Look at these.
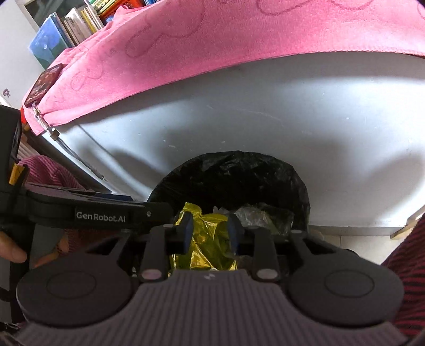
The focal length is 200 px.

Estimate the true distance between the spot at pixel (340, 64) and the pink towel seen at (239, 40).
111 mm.
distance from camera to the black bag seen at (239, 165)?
327 mm.
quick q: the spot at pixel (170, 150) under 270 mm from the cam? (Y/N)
N.
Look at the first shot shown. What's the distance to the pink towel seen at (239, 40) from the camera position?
130 mm.
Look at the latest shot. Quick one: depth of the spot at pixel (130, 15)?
535 mm.
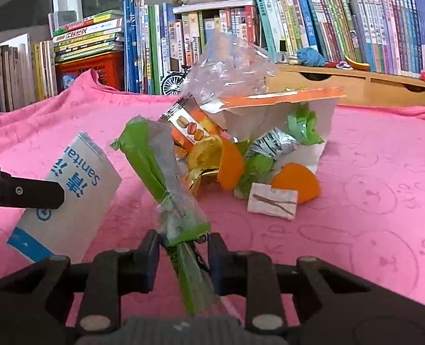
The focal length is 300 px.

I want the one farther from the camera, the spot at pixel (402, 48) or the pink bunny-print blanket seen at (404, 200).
The spot at pixel (402, 48).
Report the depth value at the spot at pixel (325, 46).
619 mm.
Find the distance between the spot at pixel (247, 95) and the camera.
291 mm.
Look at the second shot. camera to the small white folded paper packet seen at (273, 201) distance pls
249 mm.
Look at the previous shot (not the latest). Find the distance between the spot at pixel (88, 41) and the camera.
438 mm.
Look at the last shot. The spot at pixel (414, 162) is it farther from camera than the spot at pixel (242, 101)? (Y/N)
Y.
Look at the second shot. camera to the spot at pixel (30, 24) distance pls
798 mm.
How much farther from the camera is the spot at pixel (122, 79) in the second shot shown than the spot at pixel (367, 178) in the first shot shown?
456 mm.
